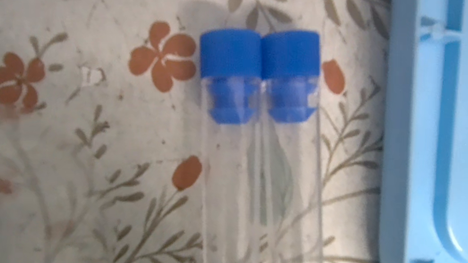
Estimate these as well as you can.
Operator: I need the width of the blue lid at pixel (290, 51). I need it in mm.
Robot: Something like 14 millimeters.
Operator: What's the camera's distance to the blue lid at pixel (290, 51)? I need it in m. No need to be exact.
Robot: 0.09 meters, roughly.
